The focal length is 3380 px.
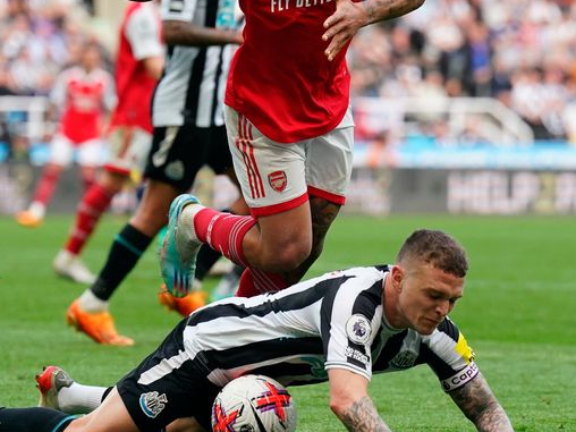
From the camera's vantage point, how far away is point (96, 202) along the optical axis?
83.6ft

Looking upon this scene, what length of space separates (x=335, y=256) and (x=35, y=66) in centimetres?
1863

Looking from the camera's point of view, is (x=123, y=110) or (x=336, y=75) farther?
(x=123, y=110)

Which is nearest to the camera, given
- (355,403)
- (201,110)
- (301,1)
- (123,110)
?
(355,403)

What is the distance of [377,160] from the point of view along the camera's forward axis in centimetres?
5452

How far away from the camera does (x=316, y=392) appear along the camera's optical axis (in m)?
16.4

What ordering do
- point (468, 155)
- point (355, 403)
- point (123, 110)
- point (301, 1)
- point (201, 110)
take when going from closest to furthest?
1. point (355, 403)
2. point (301, 1)
3. point (201, 110)
4. point (123, 110)
5. point (468, 155)

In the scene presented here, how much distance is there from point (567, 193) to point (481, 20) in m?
8.06

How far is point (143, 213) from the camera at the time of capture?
19.5m

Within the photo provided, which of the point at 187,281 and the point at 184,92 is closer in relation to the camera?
the point at 187,281

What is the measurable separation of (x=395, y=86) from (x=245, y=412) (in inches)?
1839

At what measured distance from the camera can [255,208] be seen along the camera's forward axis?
14.6 m

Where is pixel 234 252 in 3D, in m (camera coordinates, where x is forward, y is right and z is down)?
(14.78, -0.24, 0.16)

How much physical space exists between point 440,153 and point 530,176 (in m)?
1.85

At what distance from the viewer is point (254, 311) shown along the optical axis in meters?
12.1

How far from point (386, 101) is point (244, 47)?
41607mm

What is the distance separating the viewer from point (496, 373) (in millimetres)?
17528

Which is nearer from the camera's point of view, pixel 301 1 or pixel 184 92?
pixel 301 1

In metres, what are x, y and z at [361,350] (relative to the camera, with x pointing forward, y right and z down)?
(11.30, 0.24, 0.45)

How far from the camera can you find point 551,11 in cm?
6493

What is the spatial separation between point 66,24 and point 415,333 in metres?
42.1

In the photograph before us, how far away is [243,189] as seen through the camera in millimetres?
14688

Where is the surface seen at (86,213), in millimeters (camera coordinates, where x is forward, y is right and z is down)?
(25571, -1524, -17)
